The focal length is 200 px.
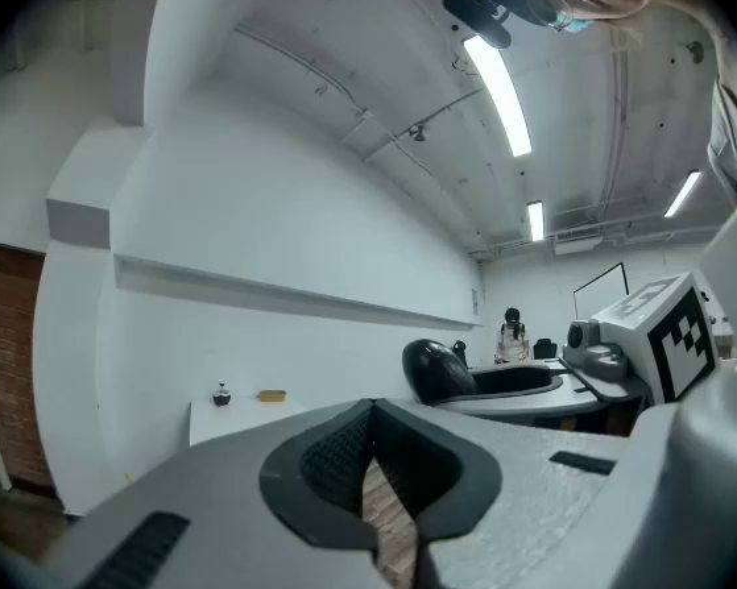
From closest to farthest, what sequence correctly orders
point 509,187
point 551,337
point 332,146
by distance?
point 332,146 → point 509,187 → point 551,337

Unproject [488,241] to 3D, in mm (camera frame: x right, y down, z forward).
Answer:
(2580, -1156, 3874)

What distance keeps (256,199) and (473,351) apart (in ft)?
14.52

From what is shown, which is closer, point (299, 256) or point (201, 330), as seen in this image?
point (201, 330)

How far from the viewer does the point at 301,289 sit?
1.36 meters

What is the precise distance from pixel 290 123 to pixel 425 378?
7.387 ft

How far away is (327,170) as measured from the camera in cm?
168.9

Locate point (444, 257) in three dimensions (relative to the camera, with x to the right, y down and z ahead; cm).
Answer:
(125.0, -61.1, 313.1)

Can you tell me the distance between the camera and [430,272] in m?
2.69

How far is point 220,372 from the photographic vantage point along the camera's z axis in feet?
3.35

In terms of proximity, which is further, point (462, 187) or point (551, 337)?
point (551, 337)

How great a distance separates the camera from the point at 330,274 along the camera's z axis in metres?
1.54

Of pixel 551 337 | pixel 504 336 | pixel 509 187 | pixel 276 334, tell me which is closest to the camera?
pixel 276 334

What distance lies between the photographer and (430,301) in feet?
8.43

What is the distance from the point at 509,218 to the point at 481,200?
80.3cm

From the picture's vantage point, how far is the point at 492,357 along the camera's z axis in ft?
13.30

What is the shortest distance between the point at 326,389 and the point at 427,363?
63.57 inches

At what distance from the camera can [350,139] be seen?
187.3 centimetres

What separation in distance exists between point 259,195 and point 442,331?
290.3 centimetres

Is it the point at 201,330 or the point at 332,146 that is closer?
the point at 201,330

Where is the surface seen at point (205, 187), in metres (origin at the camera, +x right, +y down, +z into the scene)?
(-1.019, -0.680, 0.963)

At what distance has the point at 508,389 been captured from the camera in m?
0.14

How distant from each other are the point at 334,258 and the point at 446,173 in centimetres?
212.3
